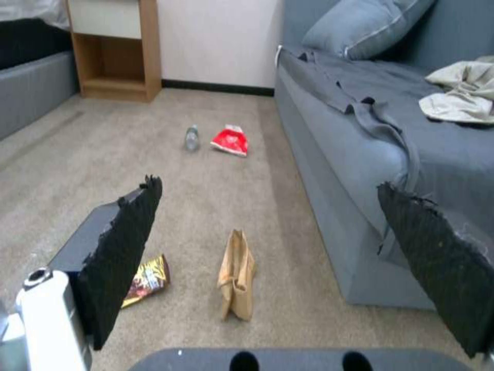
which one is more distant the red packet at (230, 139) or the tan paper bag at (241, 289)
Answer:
The red packet, by depth.
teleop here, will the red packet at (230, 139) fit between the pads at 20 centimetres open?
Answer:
Yes
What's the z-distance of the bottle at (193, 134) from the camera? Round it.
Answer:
It's about 109 centimetres away.
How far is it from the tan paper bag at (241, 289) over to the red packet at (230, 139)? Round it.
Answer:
Around 69 centimetres.
